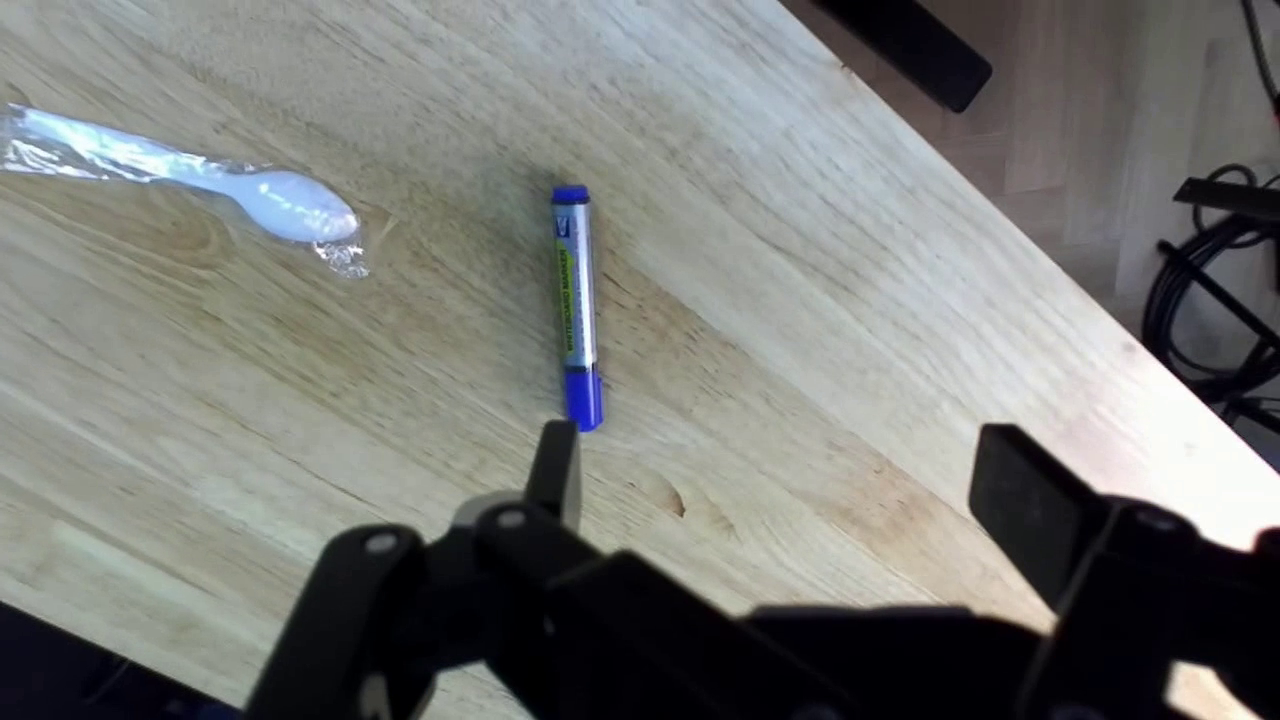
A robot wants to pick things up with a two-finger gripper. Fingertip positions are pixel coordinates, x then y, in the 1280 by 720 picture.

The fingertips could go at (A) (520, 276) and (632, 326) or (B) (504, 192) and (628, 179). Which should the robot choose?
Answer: A

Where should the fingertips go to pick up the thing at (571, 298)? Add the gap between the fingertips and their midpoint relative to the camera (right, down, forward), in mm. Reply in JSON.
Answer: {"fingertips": [[541, 311], [614, 307]], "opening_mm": 38, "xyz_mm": [-34, -28, 379]}

